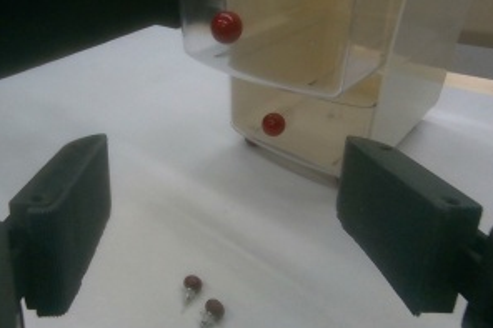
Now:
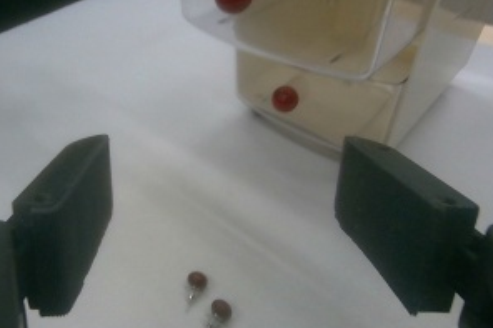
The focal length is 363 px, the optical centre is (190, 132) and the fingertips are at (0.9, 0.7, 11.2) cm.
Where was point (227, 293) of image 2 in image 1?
[221, 295]
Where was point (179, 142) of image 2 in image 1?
[178, 168]
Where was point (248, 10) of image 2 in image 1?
[239, 42]
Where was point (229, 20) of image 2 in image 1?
[223, 55]
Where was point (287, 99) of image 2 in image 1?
[275, 124]
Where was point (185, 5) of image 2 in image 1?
[187, 44]
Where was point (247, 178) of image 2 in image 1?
[241, 198]
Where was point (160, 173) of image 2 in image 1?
[160, 194]
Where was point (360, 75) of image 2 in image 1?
[332, 94]
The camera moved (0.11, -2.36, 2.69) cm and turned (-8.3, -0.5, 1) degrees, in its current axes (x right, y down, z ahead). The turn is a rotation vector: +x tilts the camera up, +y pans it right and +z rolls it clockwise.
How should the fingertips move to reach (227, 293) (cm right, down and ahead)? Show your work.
In image 1: (221, 295)
Lens distortion: small
Corrected for the turn = (221, 295) rotated by (8.3, 0.5, -1) degrees = (225, 235)
Shift in y = 235 - 293 = -58 px
Pixels from centre = 235 - 132 = 103 px
Depth = (focal length · move down - pixels from centre · move ahead) / shift = (363 · (-2.36) - 103 · 2.69) / (-58) = (-856.68 - 277.07) / (-58) = -1133.75 / (-58) = 19.5 cm
Right of the camera = (x - centre x) · depth / focal length = (227 - 190) · 19.5 / 363 = 2.0 cm
Down from the camera = (y - centre y) · depth / focal length = (293 - 132) · 19.5 / 363 = 8.6 cm
From the fingertips = (right, down, depth) - fingertips = (2.0, 8.6, 19.5) - (0.9, 0.7, 11.2) = (1.1, 7.9, 8.3) cm
Between the fingers? no
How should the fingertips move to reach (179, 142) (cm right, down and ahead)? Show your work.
In image 1: (178, 168)
Lens distortion: small
Corrected for the turn = (178, 168) rotated by (8.3, 0.5, -1) degrees = (181, 115)
Shift in y = 115 - 142 = -27 px
Pixels from centre = 115 - 132 = -17 px
Depth = (focal length · move down - pixels from centre · move ahead) / shift = (363 · (-2.36) - (-17) · 2.69) / (-27) = (-856.68 - (-45.73)) / (-27) = -810.95 / (-27) = 30.0 cm
Right of the camera = (x - centre x) · depth / focal length = (179 - 190) · 30.0 / 363 = -0.9 cm
Down from the camera = (y - centre y) · depth / focal length = (142 - 132) · 30.0 / 363 = 0.8 cm
From the fingertips = (right, down, depth) - fingertips = (-0.9, 0.8, 30.0) - (0.9, 0.7, 11.2) = (-1.8, 0.1, 18.8) cm
Between the fingers? no
